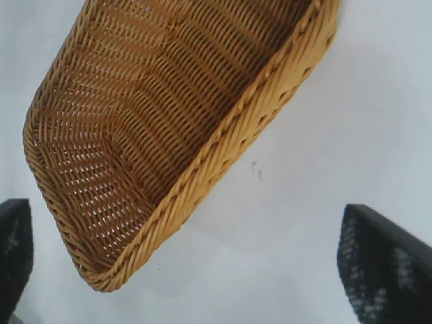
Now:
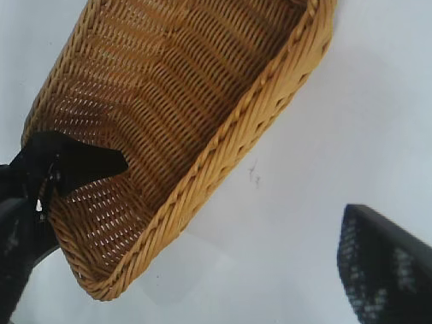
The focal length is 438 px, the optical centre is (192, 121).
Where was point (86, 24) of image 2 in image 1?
[89, 15]
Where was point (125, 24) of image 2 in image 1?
[128, 16]
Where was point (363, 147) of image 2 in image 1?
[367, 141]
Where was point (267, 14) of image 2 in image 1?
[271, 6]
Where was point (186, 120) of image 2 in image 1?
[189, 112]
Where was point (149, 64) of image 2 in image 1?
[151, 56]
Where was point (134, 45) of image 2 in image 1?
[137, 37]
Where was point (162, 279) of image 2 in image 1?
[162, 271]
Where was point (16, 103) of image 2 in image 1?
[17, 95]
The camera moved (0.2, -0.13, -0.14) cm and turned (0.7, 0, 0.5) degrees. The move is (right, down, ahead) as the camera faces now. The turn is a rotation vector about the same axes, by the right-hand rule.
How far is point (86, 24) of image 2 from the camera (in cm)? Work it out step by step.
Match in image 1: (89, 15)
Lens distortion: small
With the camera's turn undone = (89, 15) rotated by (-0.7, 0, -0.5) degrees = (88, 22)
Parallax in x = 88 - 86 = 2 px, too small to triangulate
Depth by eye ≈ 35.5 cm
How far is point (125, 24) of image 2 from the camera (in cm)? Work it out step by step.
Match in image 1: (128, 16)
Lens distortion: small
With the camera's turn undone = (128, 16) rotated by (-0.7, 0, -0.5) degrees = (127, 22)
Parallax in x = 127 - 125 = 2 px, too small to triangulate
Depth by eye ≈ 37.5 cm
